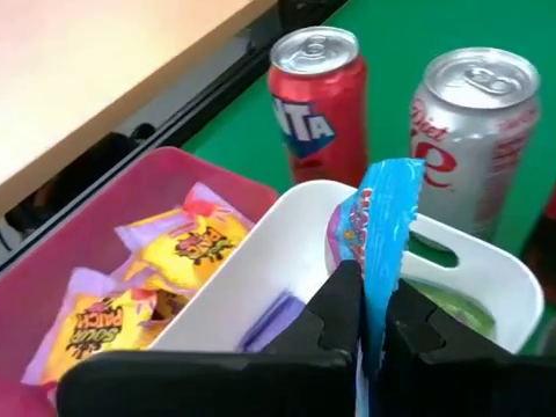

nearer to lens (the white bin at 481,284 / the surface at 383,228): the surface at 383,228
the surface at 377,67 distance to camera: 42cm
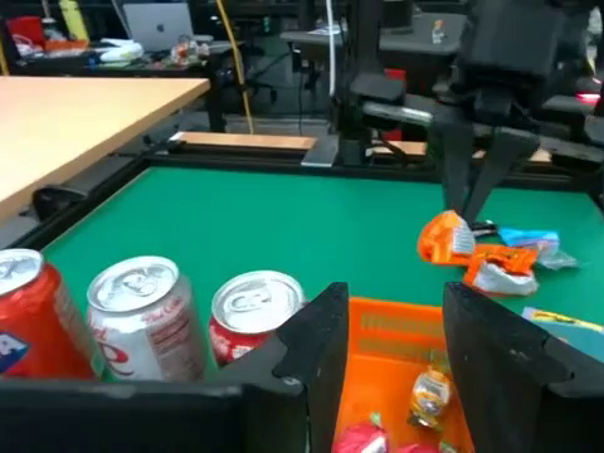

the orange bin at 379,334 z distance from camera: 34cm
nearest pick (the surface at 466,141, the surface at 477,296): the surface at 477,296
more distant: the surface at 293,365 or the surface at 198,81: the surface at 198,81
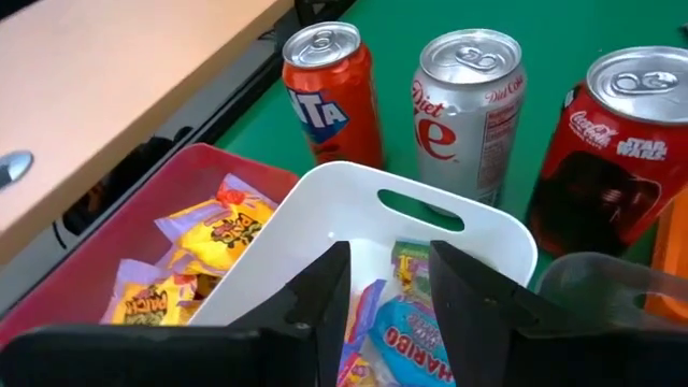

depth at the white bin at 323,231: 25cm
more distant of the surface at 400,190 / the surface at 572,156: the surface at 400,190
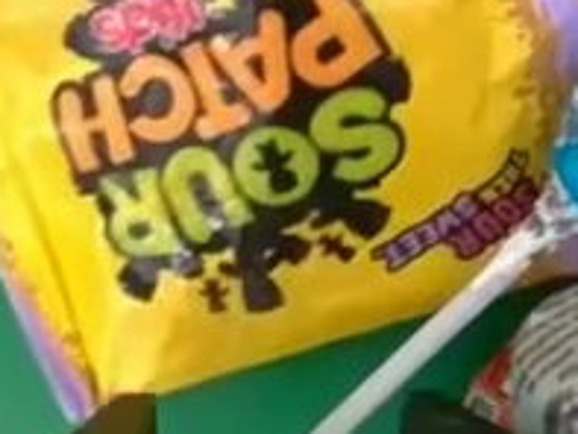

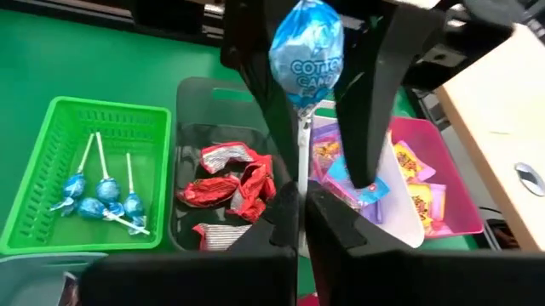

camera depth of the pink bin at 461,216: 40cm
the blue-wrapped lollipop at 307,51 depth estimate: 7cm
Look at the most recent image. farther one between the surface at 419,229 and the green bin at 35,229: the surface at 419,229
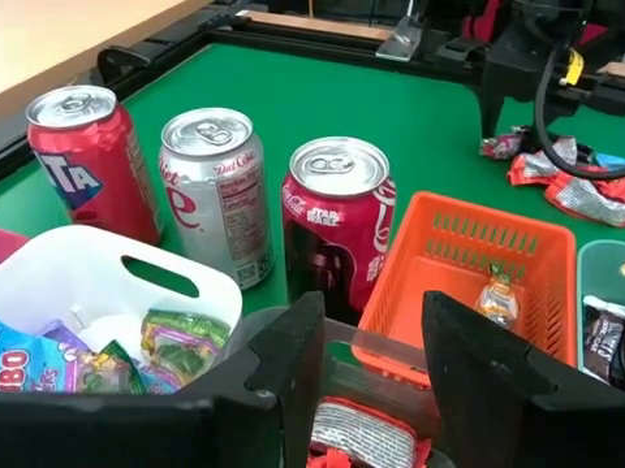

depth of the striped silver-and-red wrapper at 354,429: 22cm
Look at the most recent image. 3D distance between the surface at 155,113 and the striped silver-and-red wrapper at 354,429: 44cm
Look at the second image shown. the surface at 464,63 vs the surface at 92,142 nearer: the surface at 464,63
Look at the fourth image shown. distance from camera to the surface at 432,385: 12cm
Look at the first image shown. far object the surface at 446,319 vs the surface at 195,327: the surface at 195,327
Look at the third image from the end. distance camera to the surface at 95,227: 11cm
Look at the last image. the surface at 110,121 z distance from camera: 27cm
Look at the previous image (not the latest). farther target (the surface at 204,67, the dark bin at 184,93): the surface at 204,67
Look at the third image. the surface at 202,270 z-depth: 24cm
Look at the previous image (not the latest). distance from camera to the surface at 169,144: 31cm
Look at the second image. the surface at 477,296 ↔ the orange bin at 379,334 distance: 27cm
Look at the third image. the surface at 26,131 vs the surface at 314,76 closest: the surface at 314,76
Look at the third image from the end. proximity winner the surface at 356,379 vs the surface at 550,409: the surface at 550,409
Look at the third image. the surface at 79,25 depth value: 67cm
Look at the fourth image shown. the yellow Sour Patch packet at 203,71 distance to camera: 10cm
